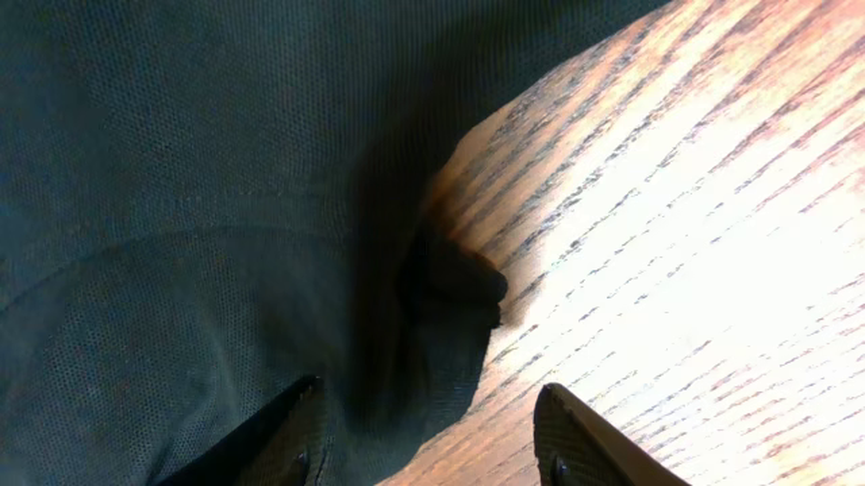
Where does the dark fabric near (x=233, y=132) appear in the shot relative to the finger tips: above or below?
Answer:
above
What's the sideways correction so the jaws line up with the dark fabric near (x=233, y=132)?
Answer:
4.1 cm to the left
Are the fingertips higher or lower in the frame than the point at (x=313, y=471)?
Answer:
higher
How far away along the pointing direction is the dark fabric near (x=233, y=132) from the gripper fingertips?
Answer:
2.2 cm
